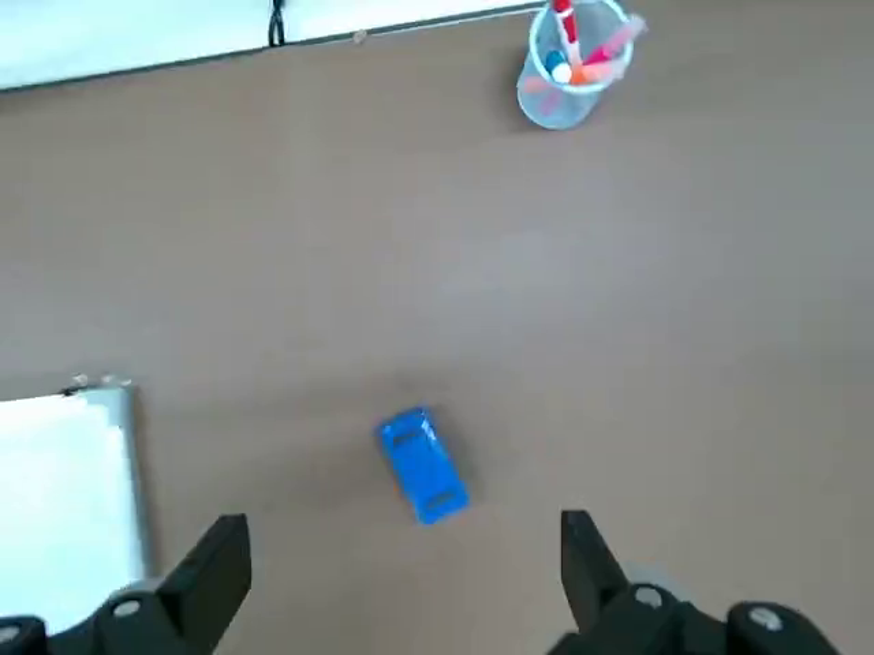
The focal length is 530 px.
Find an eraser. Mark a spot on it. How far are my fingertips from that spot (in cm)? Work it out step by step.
Where the fingertips would meet: pixel (409, 515), depth ~ 15.6 cm
Eraser: pixel (421, 466), depth ~ 52.6 cm
Ahead = object depth - fingertip depth = 52.6 - 15.6 = 37.0 cm
Right of the fingertips ~ -0.9 cm
Down from the fingertips ~ 8.1 cm
Distance = sqrt(ahead**2 + right**2 + down**2) = sqrt(37.0**2 + (-0.9)**2 + 8.1**2) = 37.9 cm
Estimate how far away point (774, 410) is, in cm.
54.8
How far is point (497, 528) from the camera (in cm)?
55.6
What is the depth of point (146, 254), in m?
0.563
